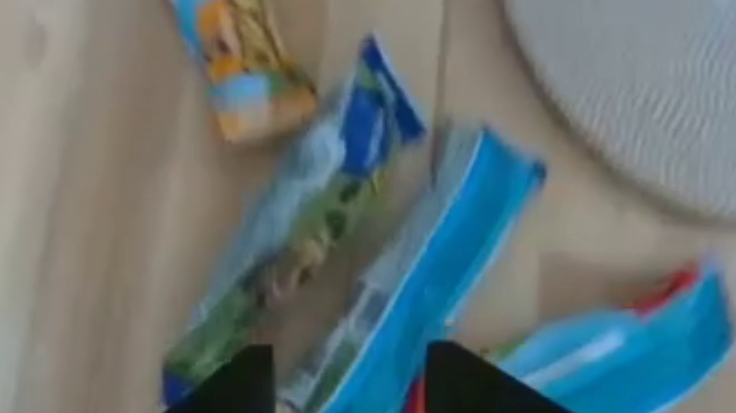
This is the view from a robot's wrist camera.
Is the green-blue bar at x=290, y=263 farther from the gripper's fingertips than 70 mm, taking the shortest straight path? yes
In the camera view, which way is the blue bar at x=414, y=309 from the green-blue bar at x=290, y=263: left or right? right
